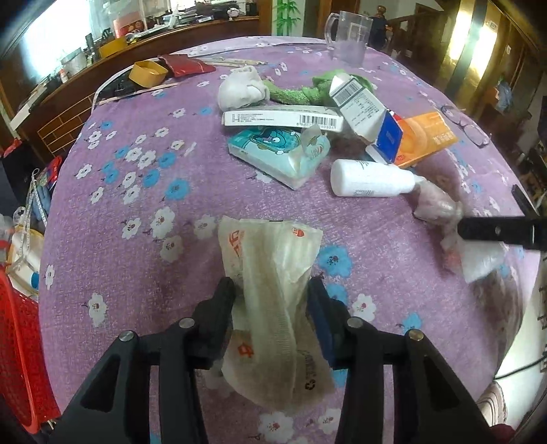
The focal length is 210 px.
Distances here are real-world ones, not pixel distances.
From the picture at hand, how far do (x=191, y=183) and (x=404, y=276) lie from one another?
0.190 metres

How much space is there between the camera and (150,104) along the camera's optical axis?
252 millimetres

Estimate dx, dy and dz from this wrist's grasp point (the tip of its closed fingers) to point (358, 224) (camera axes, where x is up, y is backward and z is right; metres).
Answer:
(0.037, -0.025, 0.067)

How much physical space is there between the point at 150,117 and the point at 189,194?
17.8 centimetres

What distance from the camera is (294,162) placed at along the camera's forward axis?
0.156 m

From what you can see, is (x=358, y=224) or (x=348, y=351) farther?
(x=358, y=224)

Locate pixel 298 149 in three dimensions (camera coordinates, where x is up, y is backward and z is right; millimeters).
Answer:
(63, -160, 21)

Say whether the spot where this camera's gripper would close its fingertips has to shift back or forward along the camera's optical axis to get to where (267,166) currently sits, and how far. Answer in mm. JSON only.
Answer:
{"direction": "forward", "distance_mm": 34}

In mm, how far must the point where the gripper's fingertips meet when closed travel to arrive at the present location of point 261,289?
21

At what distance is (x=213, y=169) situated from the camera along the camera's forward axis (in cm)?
17.8

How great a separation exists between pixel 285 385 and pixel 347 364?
43 mm

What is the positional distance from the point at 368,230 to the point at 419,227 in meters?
0.057

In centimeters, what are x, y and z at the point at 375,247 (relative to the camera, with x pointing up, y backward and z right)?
(-1.5, -14.6, 7.9)

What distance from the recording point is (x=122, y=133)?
0.709ft

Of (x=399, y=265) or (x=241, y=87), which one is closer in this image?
(x=399, y=265)

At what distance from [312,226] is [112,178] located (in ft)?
0.690

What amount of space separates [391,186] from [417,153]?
0.056 m

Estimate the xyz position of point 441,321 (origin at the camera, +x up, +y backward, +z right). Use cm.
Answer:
(-7.6, -11.4, 13.6)

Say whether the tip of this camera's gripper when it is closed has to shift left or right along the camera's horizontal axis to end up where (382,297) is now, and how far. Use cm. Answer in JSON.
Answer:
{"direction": "right", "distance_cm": 7.8}

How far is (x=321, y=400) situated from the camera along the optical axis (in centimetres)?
9.4

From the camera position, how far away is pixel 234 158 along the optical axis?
0.185 metres

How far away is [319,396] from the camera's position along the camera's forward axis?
0.092 metres

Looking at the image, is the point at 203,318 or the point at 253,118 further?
the point at 253,118

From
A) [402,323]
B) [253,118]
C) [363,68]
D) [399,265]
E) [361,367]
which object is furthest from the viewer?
[363,68]

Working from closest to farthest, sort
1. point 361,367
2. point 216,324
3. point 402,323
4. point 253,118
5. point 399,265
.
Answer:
point 361,367 < point 216,324 < point 402,323 < point 399,265 < point 253,118

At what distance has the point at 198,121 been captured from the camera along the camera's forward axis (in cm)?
21.8

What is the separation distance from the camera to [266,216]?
15.6 cm
